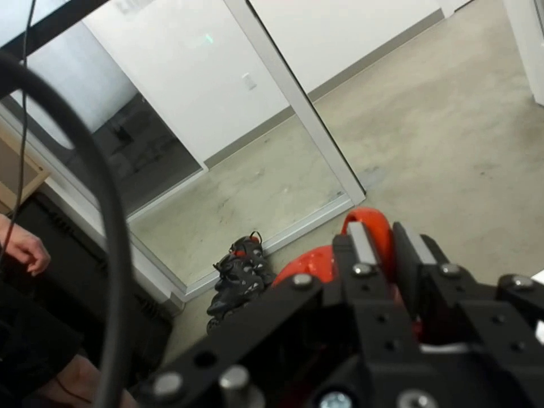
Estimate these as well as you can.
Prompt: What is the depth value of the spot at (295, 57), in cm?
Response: 356.5 centimetres

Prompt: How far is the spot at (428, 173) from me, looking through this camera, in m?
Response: 1.991 metres

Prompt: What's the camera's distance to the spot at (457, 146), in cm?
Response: 202.2 centimetres

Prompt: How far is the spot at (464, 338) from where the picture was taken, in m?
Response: 0.101 metres

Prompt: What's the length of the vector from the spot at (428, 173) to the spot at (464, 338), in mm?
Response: 2030 millimetres

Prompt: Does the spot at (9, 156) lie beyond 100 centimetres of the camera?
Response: yes

